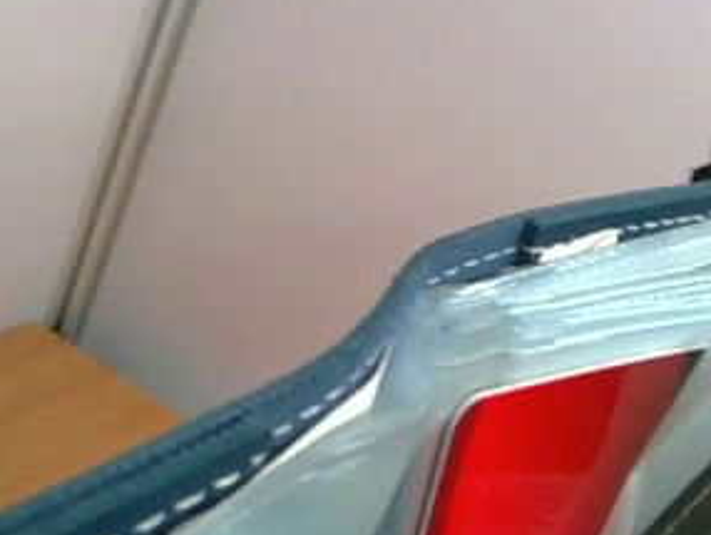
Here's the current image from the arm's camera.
What is the depth value of the point at (677,481) (inches)? Reply in plain English. It's about 4.6 in away.
How far into the scene is the point at (239,123), counting from the camera (inches)? Reply in plain English. Roughly 33.9 in.
The point at (239,123) from the point at (481,503), distance (inches)? Reply in plain English. Looks like 31.0 in.
i need the depth for the point at (635,48)
(in inches) Reply in plain English. Approximately 28.4 in.
